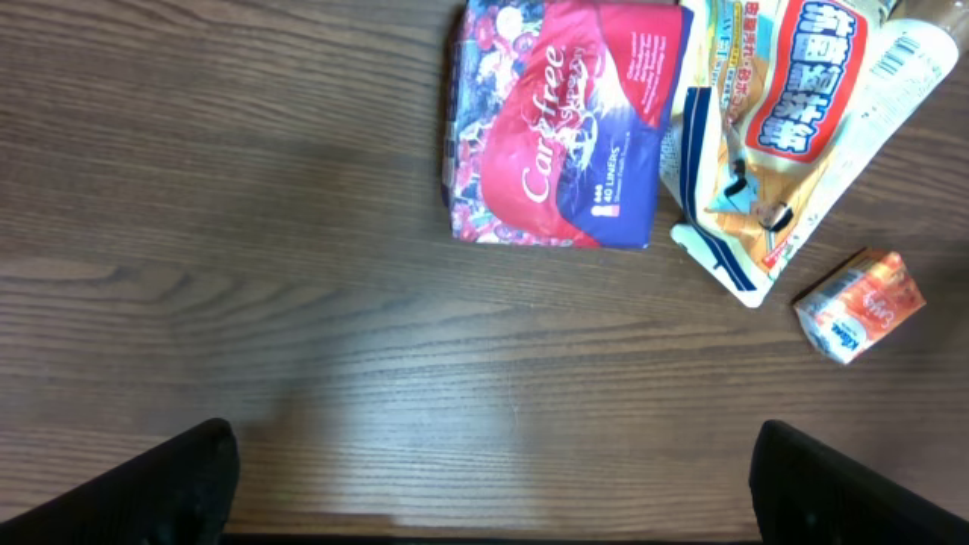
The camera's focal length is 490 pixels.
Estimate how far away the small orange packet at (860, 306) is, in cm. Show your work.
Real size: about 5.6 cm
Opposite edges: (835, 273), (883, 335)
Size in the image = sqrt((883 - 835)^2 + (335 - 273)^2) = 78 px
Distance from the camera = focal length * real size / size in the image = 490 * 5.6 / 78 = 35.2 cm
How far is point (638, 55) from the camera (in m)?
0.247
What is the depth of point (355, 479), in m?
0.368
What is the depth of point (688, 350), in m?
0.373
